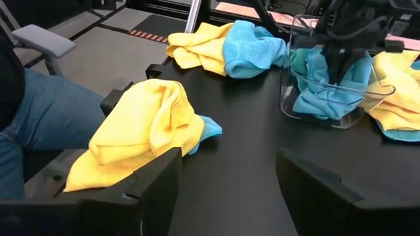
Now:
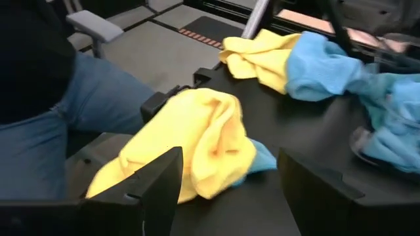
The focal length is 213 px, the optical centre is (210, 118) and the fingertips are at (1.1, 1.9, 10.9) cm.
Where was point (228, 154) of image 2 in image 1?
[179, 128]
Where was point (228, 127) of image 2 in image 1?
[176, 107]
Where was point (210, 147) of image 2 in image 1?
[163, 125]
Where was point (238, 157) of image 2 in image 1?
[189, 129]
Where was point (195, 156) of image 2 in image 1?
[151, 133]
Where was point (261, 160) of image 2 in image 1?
[209, 129]
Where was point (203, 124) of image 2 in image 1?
[155, 107]
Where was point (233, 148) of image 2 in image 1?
[183, 123]
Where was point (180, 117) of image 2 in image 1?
[134, 105]
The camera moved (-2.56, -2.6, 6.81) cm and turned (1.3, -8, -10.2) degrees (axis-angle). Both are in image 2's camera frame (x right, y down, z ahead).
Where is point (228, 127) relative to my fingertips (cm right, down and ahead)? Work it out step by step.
In image 1: (176, 107)
Lens distortion: small
With the camera's turn undone = (176, 107) rotated by (-1.3, 8, 10.2) degrees = (208, 109)
Parallax in x = 208 - 228 = -20 px
Pixels from centre = 208 - 210 = -2 px
Depth = (focal length * move right - pixels from centre * move ahead) / parallax = (213 * (-2.56) - (-2) * 6.81) / (-20) = (-545.28 - (-13.62)) / (-20) = -531.66 / (-20) = 26.6 cm
Right of the camera = (x - centre x) * depth / focal length = (228 - 210) * 26.6 / 213 = 2.2 cm
Down from the camera = (y - centre y) * depth / focal length = (127 - 118) * 26.6 / 213 = 1.1 cm
From the fingertips = (right, down, depth) - fingertips = (2.2, 1.1, 26.6) - (1.1, 1.9, 10.9) = (1.1, -0.8, 15.7) cm
Between the fingers? no
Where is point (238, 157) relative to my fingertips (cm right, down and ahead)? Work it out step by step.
In image 1: (189, 129)
Lens distortion: small
With the camera's turn undone = (189, 129) rotated by (-1.3, 8, 10.2) degrees = (217, 133)
Parallax in y = 133 - 157 = -24 px
Pixels from centre = 133 - 118 = 15 px
Depth = (focal length * move down - pixels from centre * move ahead) / parallax = (213 * (-2.6) - 15 * 6.81) / (-24) = (-553.8 - 102.15) / (-24) = -655.95 / (-24) = 27.3 cm
Right of the camera = (x - centre x) * depth / focal length = (238 - 210) * 27.3 / 213 = 3.6 cm
Down from the camera = (y - centre y) * depth / focal length = (157 - 118) * 27.3 / 213 = 5.0 cm
From the fingertips = (right, down, depth) - fingertips = (3.6, 5.0, 27.3) - (1.1, 1.9, 10.9) = (2.5, 3.1, 16.4) cm
Between the fingers? no
